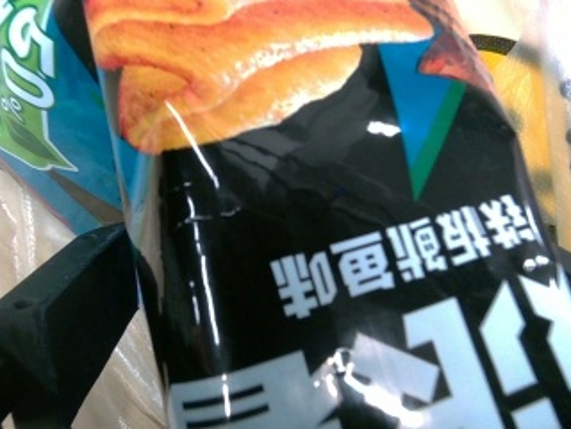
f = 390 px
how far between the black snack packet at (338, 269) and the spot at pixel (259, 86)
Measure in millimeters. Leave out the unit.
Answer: 25
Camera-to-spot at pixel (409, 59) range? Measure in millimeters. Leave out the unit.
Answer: 51
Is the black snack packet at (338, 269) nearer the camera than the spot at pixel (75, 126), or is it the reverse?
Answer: black snack packet at (338, 269)
